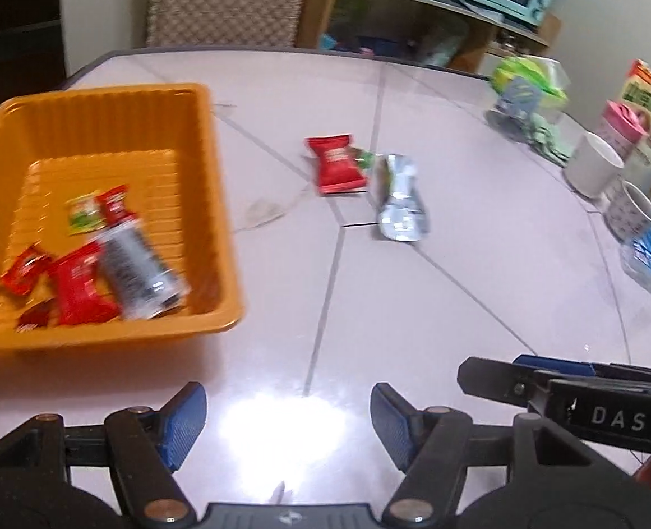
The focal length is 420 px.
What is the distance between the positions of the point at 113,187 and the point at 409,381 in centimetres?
31.4

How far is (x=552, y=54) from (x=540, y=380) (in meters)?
1.60

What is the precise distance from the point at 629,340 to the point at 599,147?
34.1 cm

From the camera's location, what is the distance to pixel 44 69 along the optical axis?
1.69 meters

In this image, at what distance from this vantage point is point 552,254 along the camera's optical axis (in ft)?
1.56

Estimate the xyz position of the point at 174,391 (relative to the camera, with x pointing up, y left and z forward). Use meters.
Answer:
(-0.086, 0.103, 0.262)

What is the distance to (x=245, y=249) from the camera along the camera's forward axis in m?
0.35

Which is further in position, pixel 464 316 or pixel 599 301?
pixel 599 301

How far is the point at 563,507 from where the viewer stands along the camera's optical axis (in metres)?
0.05

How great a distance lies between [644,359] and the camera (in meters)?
0.41

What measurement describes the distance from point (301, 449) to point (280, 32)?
3.938 feet

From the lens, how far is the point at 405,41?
4.796ft

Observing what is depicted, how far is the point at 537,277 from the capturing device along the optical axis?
439 millimetres

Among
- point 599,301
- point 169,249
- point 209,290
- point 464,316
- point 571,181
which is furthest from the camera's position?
point 571,181

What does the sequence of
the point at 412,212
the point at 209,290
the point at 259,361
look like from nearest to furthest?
the point at 209,290 < the point at 259,361 < the point at 412,212

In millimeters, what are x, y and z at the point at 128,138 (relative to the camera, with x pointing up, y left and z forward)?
(131, 196, 377)

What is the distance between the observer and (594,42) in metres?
1.09

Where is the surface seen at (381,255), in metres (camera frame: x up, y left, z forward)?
(0.009, -0.052, 0.389)

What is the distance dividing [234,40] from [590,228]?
41.62 inches

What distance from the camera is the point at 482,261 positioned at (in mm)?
426

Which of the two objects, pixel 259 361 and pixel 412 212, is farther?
pixel 412 212

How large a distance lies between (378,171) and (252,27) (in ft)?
2.95

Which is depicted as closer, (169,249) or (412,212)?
(169,249)
